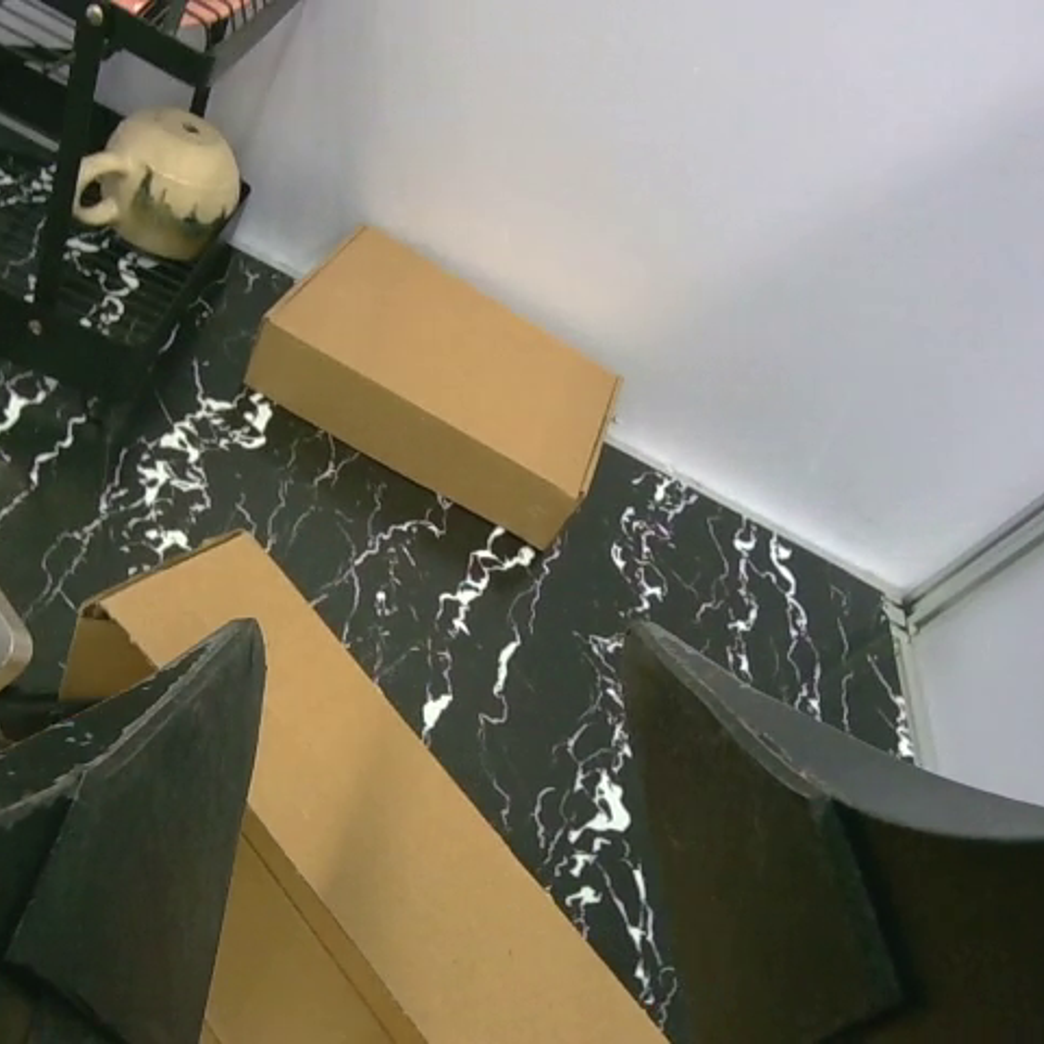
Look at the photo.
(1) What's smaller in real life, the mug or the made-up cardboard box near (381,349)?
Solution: The mug
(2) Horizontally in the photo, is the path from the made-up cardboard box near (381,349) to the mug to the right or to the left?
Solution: Left
